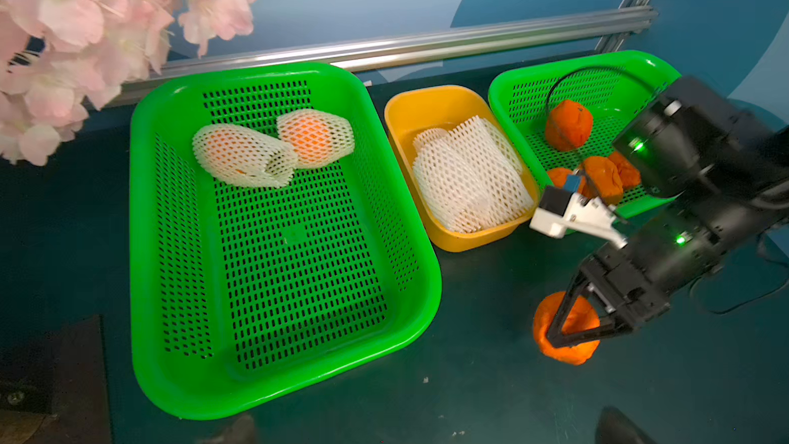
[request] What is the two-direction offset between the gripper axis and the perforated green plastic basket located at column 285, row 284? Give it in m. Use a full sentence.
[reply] It's 0.165 meters to the left and 0.160 meters down in the gripper's frame.
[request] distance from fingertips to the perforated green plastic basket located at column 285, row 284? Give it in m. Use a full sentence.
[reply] The perforated green plastic basket located at column 285, row 284 lies roughly 0.346 meters from the fingertips.
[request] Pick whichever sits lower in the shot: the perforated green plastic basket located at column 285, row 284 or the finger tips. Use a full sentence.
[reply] The finger tips are lower in the shot.
